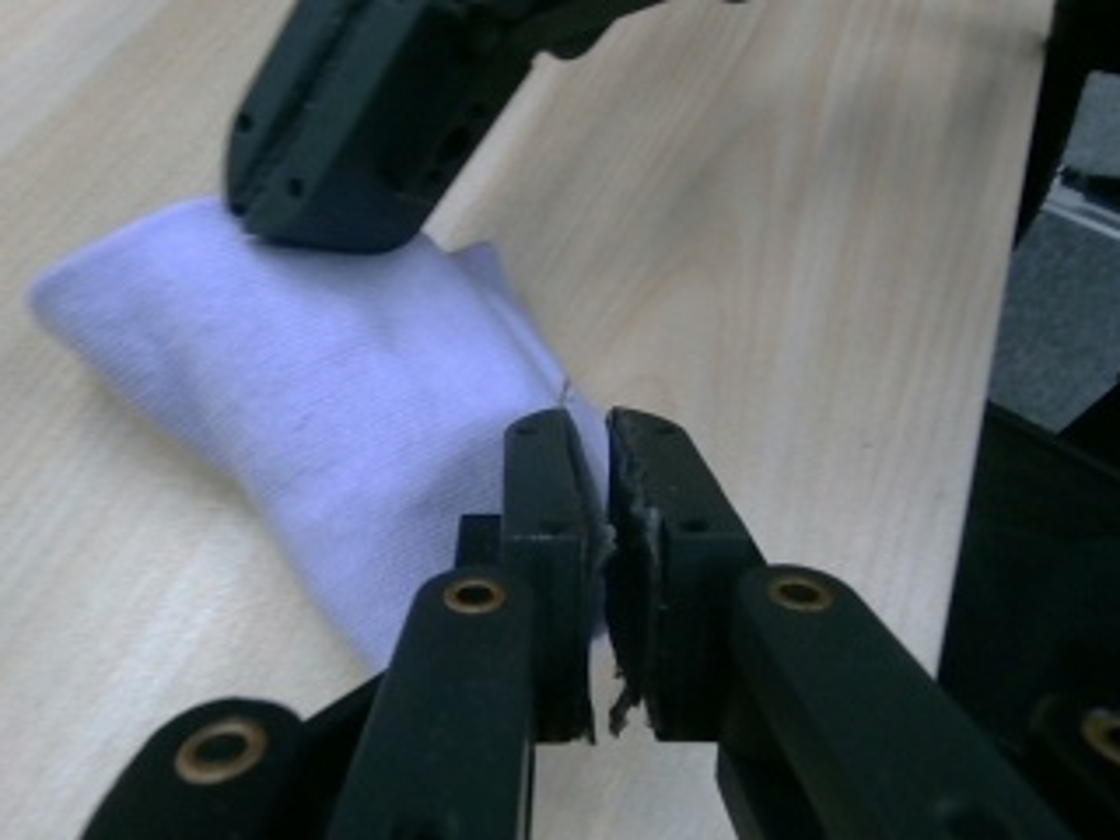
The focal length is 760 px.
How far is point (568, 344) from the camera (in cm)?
14.3
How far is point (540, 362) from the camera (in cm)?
11.9
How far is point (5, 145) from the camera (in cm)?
14.2
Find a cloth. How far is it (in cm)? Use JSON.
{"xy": [341, 372], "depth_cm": 10.3}
